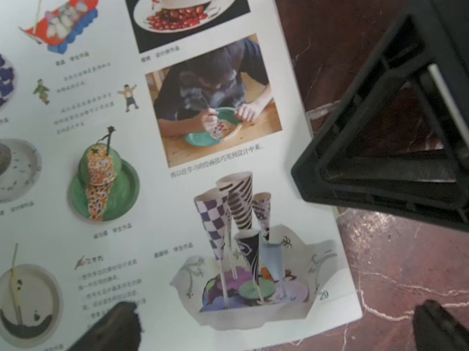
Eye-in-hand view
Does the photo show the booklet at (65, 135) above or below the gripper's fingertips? above
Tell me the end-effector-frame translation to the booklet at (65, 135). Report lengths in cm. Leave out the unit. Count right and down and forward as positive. -10.1, -1.7, 7.5
